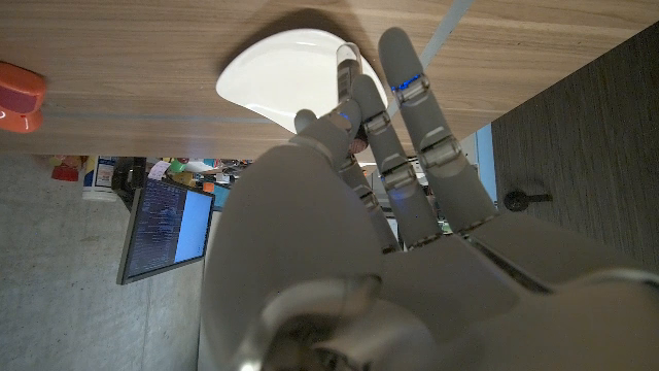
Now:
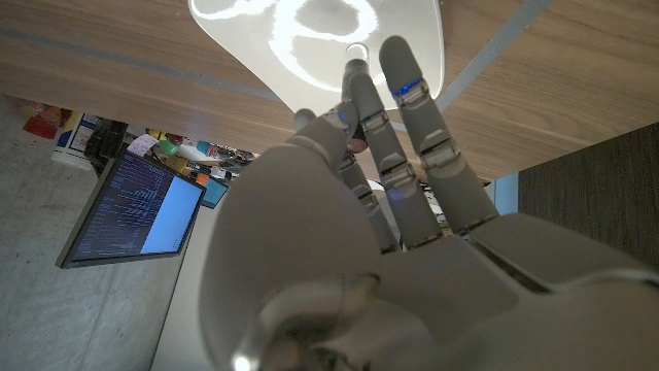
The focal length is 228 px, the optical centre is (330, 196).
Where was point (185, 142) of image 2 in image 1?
[192, 159]
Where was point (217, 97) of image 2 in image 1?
[227, 128]
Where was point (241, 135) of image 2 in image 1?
[247, 149]
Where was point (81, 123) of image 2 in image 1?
[99, 161]
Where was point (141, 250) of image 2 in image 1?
[175, 260]
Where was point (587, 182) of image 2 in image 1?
[549, 122]
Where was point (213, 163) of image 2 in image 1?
[217, 171]
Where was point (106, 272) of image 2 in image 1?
[143, 286]
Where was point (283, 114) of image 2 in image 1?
[276, 130]
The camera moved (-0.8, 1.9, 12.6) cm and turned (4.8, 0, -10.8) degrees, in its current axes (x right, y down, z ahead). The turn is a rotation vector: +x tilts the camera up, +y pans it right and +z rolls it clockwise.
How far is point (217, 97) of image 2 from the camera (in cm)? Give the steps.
In image 1: (227, 128)
Lens distortion: small, but non-square pixels can throw off triangulation
Depth by eye ≈ 38.5 cm
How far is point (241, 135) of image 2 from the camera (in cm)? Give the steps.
In image 1: (247, 149)
Lens distortion: small
Corrected for the turn = (247, 149) rotated by (-4.8, 0, 10.8) degrees = (257, 154)
Parallax in y = 154 - 135 = 19 px
Pixels from centre = 154 - 196 = -42 px
Depth = (focal length × move down - pixels from centre × move ahead) / parallax = (228 × 1.9 - (-42) × 12.6) / 19 = (433.2 - (-529.2)) / 19 = 962.4 / 19 = 50.7 cm
